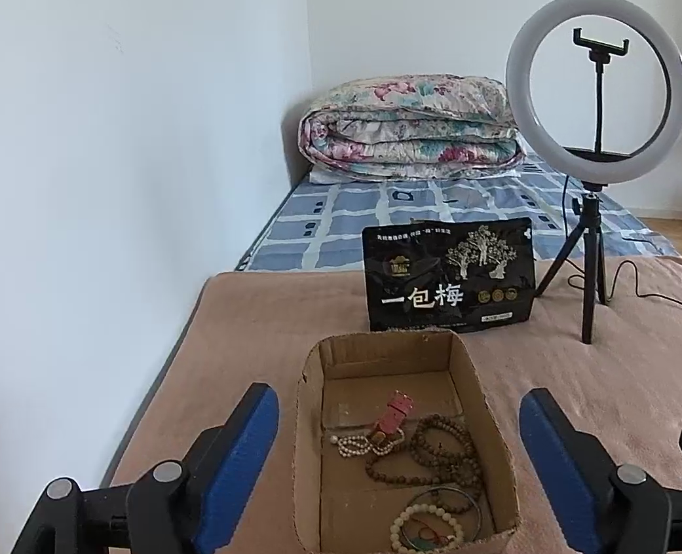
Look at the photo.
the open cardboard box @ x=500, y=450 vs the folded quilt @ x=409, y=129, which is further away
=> the folded quilt
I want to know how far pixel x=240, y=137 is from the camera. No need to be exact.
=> 858 mm
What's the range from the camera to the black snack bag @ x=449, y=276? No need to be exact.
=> 531 mm
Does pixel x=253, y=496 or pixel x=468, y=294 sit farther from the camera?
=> pixel x=468, y=294
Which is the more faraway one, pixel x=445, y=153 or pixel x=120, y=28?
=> pixel x=445, y=153
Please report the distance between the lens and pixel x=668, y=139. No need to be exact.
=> 371 mm
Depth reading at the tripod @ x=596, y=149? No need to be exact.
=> 429 mm
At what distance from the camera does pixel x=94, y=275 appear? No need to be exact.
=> 415 mm
